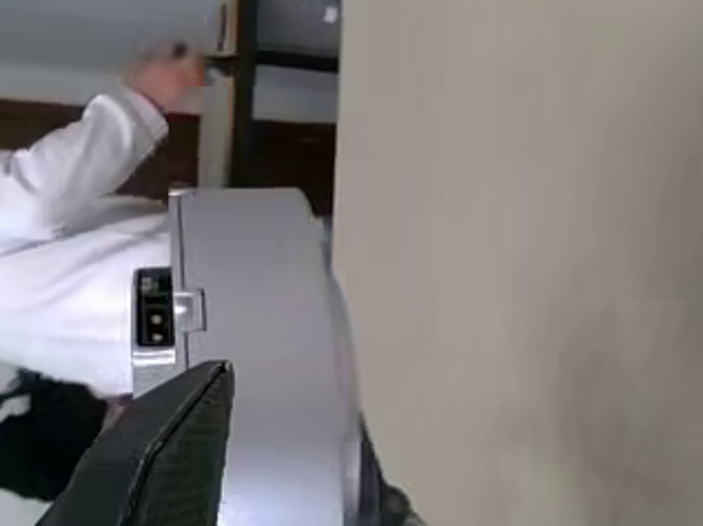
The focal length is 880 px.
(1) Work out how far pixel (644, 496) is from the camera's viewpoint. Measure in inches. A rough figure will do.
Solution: About 10 in
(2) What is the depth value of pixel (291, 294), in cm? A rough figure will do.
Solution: About 15 cm
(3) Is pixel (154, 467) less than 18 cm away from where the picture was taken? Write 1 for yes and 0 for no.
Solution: 1
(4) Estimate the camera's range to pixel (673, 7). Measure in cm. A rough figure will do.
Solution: About 24 cm
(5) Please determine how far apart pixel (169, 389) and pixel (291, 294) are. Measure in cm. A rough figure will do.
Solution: About 5 cm
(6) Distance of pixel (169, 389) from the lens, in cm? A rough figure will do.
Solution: About 10 cm
